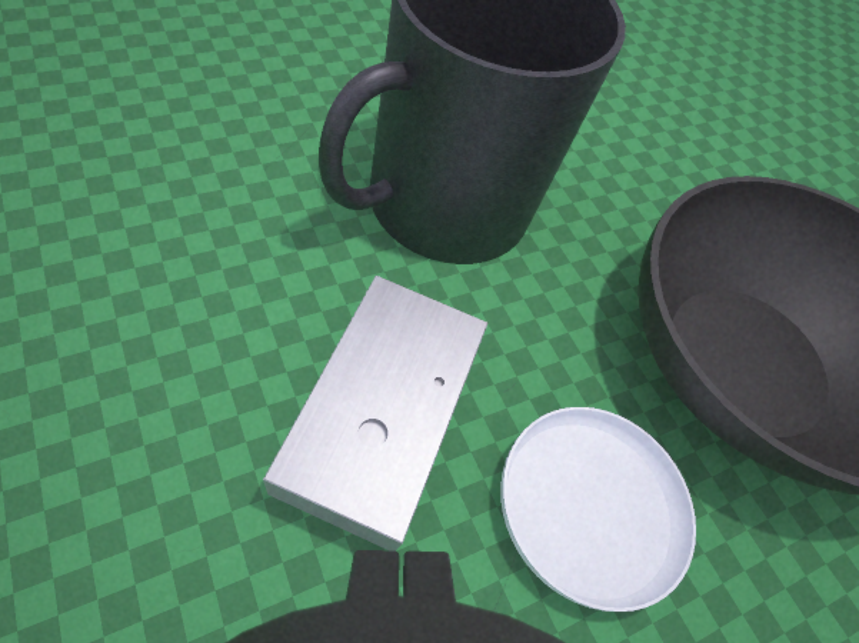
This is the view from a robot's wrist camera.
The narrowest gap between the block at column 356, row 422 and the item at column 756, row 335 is 68mm.
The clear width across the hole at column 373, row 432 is 11mm.
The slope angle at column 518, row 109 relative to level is 90°.
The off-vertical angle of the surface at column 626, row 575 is 90°.
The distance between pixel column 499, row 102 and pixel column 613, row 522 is 172mm.
